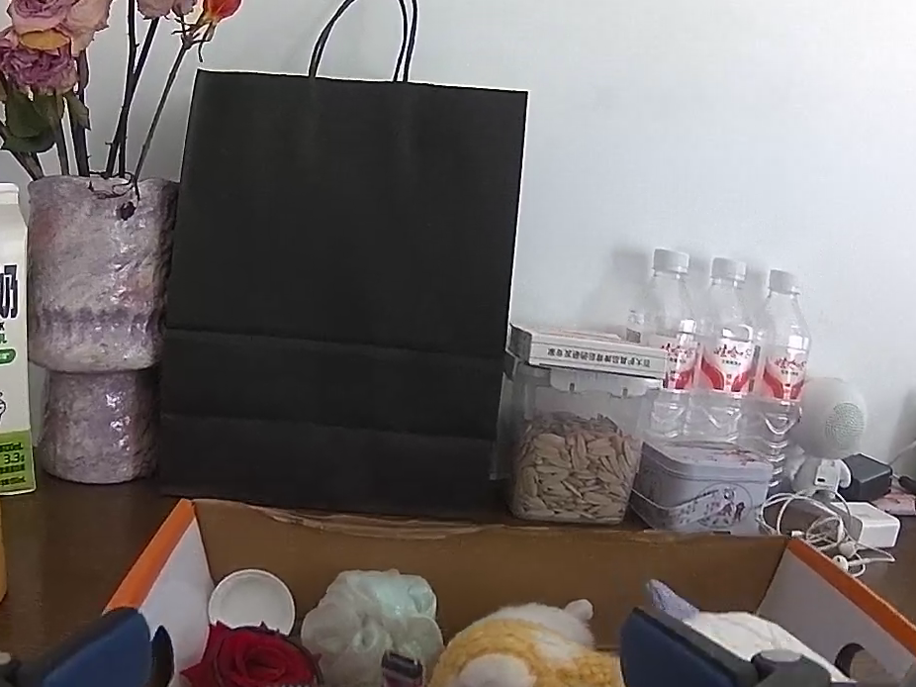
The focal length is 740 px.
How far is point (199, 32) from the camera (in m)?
0.40
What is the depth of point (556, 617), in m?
0.30
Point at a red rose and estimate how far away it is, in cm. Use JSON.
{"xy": [239, 657], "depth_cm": 28.0}
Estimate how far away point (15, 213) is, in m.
0.48
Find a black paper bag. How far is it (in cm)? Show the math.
Pixel: (338, 295)
Edge pixels: (177, 226), (512, 257)
Apparent span = √((512 - 177)² + (257 - 226)²) = 336 px
Physical span ≈ 24.7 cm
Distance = focal length × physical span / apparent span = 740 × 24.7 / 336 = 54.4 cm
